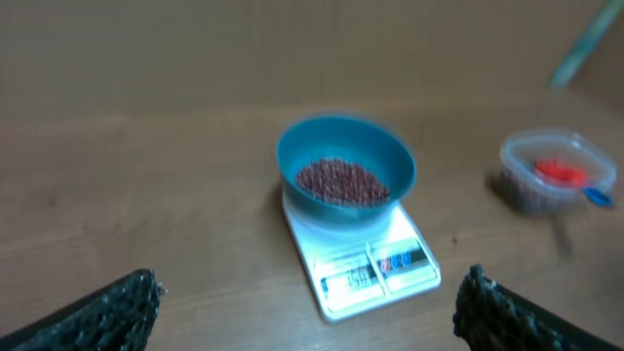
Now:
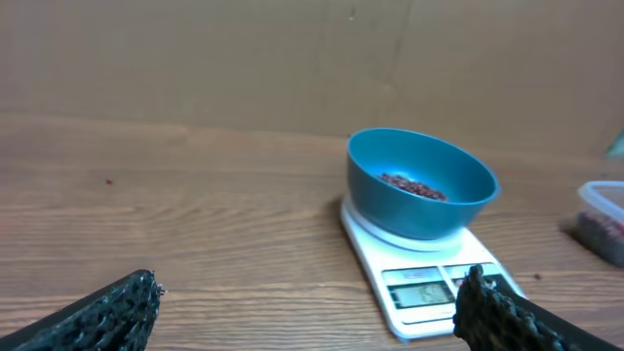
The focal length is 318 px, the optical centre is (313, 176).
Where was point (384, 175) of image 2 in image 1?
[321, 160]
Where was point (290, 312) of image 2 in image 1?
[237, 313]
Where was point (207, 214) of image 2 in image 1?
[155, 224]
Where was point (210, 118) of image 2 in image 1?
[145, 105]
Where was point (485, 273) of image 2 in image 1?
[405, 250]
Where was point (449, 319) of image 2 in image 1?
[371, 300]
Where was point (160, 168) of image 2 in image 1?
[101, 177]
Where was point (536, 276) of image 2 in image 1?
[453, 240]
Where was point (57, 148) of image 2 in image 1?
out of view
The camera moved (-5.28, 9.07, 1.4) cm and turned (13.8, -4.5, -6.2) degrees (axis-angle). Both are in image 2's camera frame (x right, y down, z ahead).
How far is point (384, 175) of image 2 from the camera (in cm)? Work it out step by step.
In image 1: (321, 160)
Lens distortion: small
With the camera's turn undone = (321, 160) rotated by (-13.8, 4.5, 6.2) degrees = (344, 240)
Parallax in y = 240 - 175 = 65 px
Pixels from centre = 240 - 176 = 64 px
Depth = (focal length · move down - pixels from centre · move ahead) / parallax = (318 · 9.07 - 64 · 1.4) / 65 = (2884.26 - 89.6) / 65 = 2794.66 / 65 = 43.0 cm
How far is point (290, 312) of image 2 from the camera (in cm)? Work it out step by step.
In image 1: (237, 313)
Lens distortion: small
With the camera's turn undone = (237, 313) rotated by (-13.8, 4.5, 6.2) degrees = (233, 403)
Parallax in y = 403 - 312 = 91 px
Pixels from centre = 403 - 176 = 227 px
Depth = (focal length · move down - pixels from centre · move ahead) / parallax = (318 · 9.07 - 227 · 1.4) / 91 = (2884.26 - 317.8) / 91 = 2566.46 / 91 = 28.2 cm
